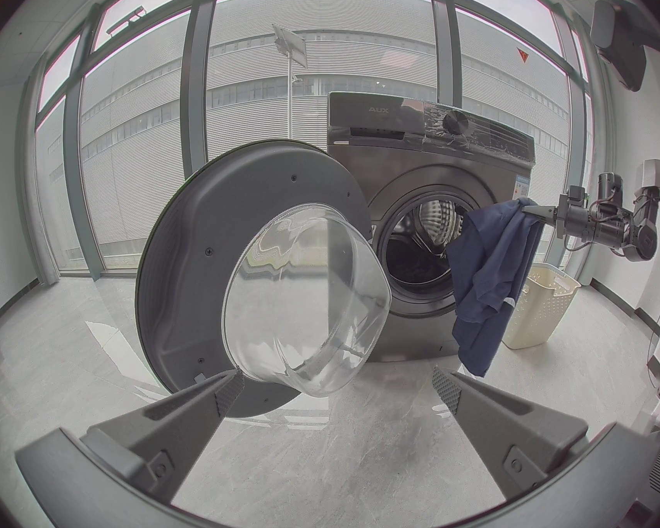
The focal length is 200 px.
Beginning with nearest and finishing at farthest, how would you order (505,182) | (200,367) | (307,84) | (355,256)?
1. (200,367)
2. (355,256)
3. (505,182)
4. (307,84)

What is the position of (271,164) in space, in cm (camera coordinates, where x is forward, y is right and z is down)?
(19.8, -6.2, -10.6)

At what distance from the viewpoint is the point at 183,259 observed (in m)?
0.154

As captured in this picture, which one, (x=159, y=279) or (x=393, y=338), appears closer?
(x=159, y=279)

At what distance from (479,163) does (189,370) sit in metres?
0.676

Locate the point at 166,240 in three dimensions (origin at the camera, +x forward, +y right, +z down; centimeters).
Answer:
(14.8, -14.5, -2.2)

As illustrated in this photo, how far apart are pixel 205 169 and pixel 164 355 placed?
0.182 metres

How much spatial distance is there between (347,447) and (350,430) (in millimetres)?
55

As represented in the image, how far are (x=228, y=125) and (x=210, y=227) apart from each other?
126.0 cm

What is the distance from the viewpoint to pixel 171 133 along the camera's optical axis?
907 mm

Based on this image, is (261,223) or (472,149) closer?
(261,223)

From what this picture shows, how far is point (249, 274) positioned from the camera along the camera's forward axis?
20.7 cm

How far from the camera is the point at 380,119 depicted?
367mm

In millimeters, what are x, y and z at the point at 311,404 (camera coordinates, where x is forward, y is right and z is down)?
(560, -61, 451)

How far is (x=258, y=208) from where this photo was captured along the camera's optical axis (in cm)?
20.2

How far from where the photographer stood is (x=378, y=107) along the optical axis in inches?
14.18

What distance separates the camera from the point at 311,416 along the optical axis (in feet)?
1.717

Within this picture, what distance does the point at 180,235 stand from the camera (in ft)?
0.499

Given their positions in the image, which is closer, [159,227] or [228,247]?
[159,227]

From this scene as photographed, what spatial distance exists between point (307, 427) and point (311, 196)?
619 mm

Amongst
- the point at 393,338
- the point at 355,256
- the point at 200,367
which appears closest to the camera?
the point at 200,367

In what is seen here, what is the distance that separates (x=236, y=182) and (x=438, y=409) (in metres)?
0.788

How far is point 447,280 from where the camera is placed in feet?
1.935
